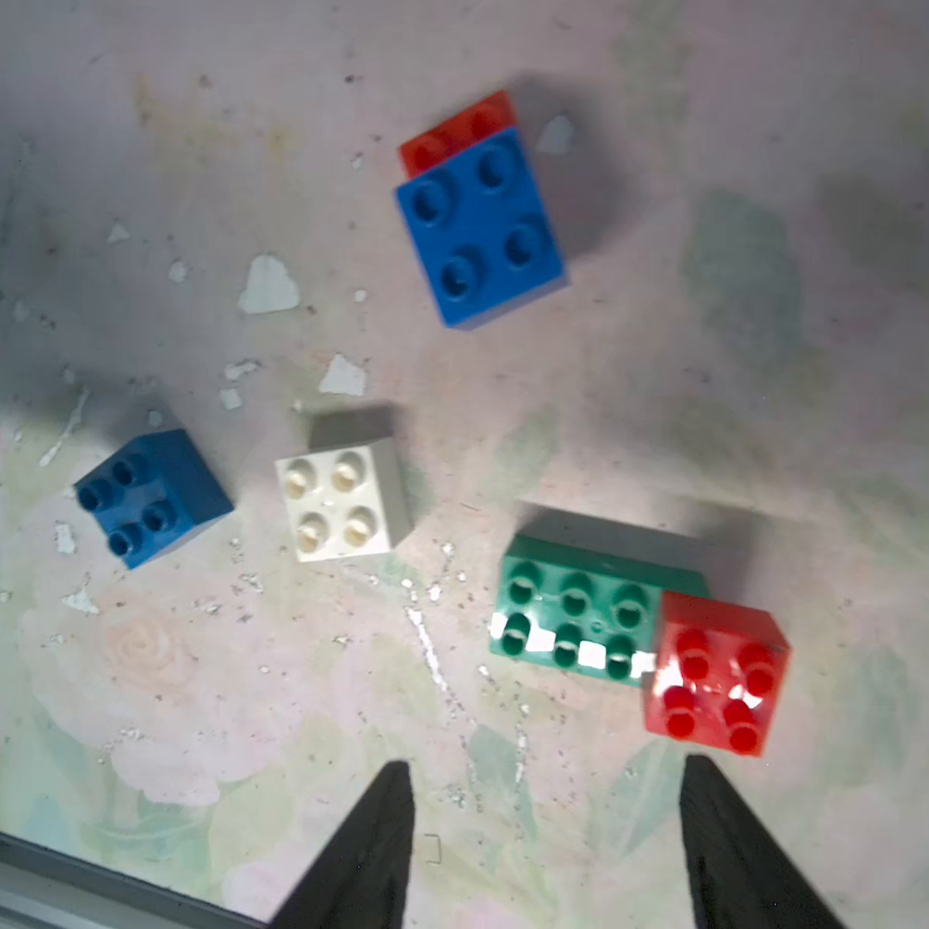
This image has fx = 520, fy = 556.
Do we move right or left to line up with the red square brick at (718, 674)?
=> I'm going with right.
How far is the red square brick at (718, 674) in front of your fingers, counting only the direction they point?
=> Approx. 3.9 cm.
